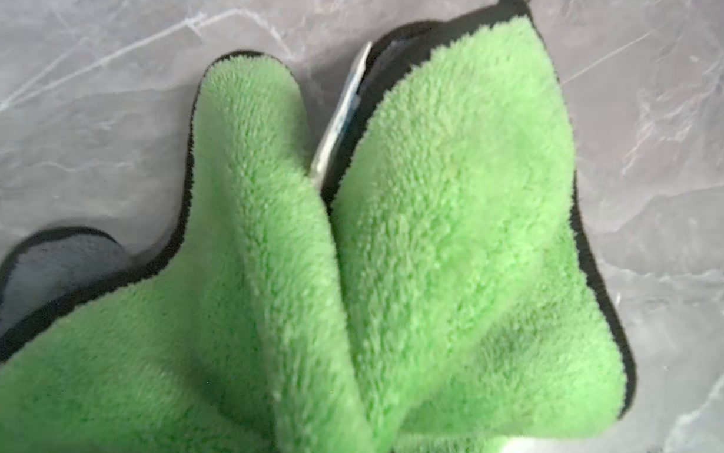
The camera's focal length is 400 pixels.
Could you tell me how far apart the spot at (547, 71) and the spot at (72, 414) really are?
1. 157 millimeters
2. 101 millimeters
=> 1
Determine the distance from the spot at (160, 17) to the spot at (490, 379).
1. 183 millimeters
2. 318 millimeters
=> 1
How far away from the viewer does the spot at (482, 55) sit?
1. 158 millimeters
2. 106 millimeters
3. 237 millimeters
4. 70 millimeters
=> 2
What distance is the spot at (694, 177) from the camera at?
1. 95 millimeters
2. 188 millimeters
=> 2
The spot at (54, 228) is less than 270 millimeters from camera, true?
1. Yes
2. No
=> 1
